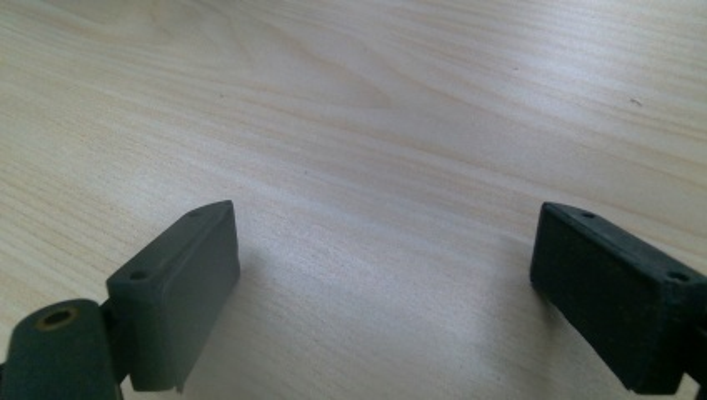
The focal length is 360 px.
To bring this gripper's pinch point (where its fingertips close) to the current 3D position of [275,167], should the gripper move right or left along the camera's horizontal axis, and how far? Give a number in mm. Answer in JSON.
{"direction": "left", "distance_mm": 34}

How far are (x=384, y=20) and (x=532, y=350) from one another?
0.14 m

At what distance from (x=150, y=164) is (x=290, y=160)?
0.05 m

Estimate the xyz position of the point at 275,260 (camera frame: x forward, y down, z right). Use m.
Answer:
(0.105, 0.017, -0.022)

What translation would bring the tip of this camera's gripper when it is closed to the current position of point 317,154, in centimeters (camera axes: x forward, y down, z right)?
(1.0, -2.4, -2.1)

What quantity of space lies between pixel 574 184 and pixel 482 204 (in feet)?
0.11

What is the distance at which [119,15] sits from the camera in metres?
0.16

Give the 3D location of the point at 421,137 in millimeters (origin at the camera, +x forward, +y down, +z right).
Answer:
(126, -22, 24)

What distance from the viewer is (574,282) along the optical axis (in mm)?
76

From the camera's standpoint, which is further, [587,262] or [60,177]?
[60,177]

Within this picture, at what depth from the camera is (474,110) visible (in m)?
0.13

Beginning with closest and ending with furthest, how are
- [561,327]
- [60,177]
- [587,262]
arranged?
[587,262], [561,327], [60,177]

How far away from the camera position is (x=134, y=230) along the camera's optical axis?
0.11m

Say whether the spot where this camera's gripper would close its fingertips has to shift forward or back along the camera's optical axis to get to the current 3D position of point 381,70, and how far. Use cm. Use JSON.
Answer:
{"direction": "forward", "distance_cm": 2.8}

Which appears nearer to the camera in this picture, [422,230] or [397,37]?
[422,230]

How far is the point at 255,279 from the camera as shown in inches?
4.04

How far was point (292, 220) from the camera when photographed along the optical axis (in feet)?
0.36

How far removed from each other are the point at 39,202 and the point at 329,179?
3.63 inches

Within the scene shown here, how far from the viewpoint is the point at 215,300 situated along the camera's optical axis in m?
0.08

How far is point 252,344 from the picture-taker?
9.4cm

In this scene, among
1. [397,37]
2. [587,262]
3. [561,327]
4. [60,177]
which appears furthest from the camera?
[397,37]

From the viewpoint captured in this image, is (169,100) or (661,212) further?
(169,100)

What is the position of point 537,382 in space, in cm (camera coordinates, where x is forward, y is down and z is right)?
(9.1, 4.6, 4.7)

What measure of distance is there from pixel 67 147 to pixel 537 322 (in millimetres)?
159

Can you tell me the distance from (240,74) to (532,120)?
0.362 ft

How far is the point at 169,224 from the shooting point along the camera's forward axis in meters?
0.11

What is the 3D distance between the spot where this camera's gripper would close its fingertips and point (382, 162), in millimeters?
23
